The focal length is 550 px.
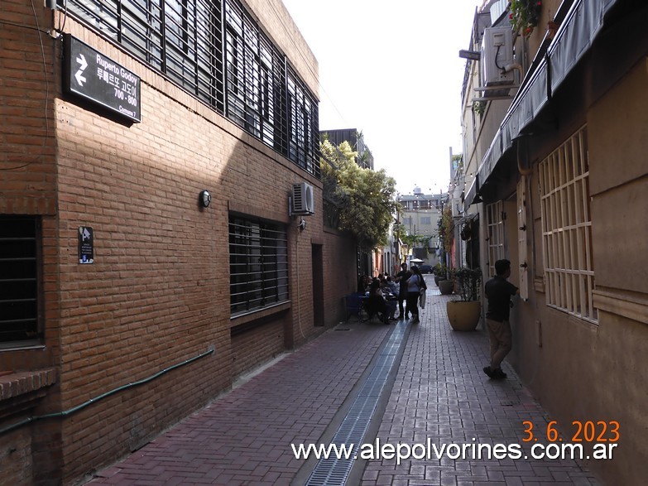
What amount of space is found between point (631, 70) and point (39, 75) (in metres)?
4.47

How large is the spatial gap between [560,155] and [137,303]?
4.72 meters

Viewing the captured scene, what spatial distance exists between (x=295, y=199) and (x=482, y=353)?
489 centimetres

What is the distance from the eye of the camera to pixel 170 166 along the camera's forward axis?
21.2 ft

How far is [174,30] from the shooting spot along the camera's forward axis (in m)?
7.16

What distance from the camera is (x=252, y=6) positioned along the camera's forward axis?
9797 mm

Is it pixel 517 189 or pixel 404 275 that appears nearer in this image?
pixel 517 189

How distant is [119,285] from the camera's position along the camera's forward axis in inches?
211

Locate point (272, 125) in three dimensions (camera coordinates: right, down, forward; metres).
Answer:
(-1.03, -2.36, 10.95)

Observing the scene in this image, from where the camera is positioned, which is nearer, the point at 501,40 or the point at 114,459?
the point at 114,459

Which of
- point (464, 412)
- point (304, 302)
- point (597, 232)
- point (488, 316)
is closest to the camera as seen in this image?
point (597, 232)

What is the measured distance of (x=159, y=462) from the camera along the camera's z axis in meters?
5.21

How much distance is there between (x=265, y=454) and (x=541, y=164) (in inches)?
181

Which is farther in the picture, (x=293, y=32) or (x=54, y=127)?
(x=293, y=32)

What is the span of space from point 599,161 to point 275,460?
3.87m

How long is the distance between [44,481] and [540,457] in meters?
4.30

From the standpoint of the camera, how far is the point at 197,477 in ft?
15.8

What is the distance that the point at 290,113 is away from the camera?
12.4 metres

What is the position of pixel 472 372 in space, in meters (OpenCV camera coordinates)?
(2.40, 2.10, 8.83)

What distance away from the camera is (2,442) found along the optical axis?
414 cm

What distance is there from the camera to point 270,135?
1090 cm

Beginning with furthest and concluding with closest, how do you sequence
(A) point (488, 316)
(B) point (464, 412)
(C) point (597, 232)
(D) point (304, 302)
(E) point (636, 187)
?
(D) point (304, 302) → (A) point (488, 316) → (B) point (464, 412) → (C) point (597, 232) → (E) point (636, 187)

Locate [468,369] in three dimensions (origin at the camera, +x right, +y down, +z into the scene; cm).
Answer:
(240, 211, 909)
